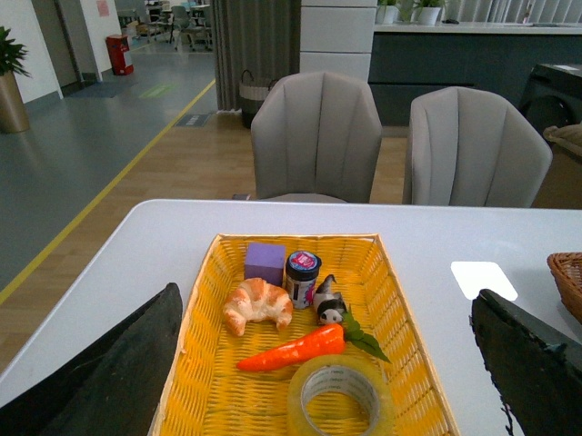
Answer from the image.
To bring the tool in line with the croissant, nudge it left.
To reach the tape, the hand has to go right.
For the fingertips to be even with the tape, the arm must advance 186mm.
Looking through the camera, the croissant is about 495mm away.
